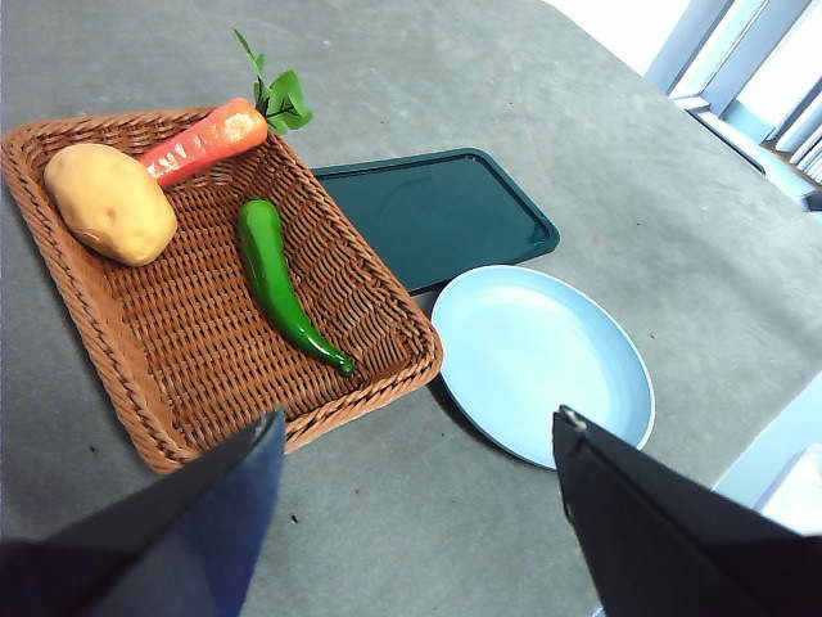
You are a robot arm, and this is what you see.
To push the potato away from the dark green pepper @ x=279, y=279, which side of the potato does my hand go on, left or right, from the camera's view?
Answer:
right
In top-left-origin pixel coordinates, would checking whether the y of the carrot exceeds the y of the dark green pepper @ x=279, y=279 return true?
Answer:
no
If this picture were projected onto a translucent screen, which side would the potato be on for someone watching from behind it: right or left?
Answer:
right
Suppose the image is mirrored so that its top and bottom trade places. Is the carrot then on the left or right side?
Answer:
left
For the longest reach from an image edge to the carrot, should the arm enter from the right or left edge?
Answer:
right
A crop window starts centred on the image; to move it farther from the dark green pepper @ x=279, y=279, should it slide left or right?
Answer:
right
